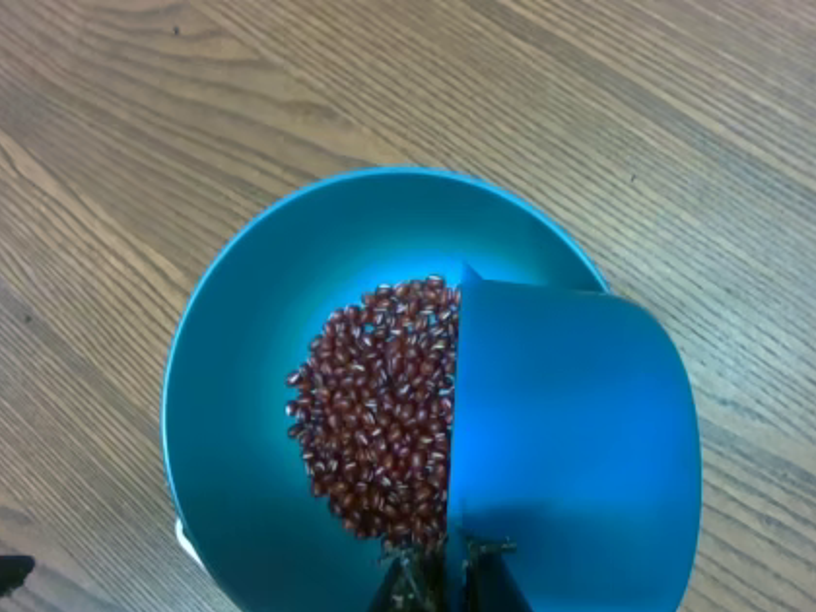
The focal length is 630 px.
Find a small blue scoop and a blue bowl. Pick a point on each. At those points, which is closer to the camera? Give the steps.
Small blue scoop: at (576, 484), depth ≈ 10.2 cm
Blue bowl: at (385, 224), depth ≈ 23.9 cm
Compare the depths: 10.2 < 23.9
Answer: small blue scoop
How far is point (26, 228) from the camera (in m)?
0.362
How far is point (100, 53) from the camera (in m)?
0.357
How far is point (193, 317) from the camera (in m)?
0.225
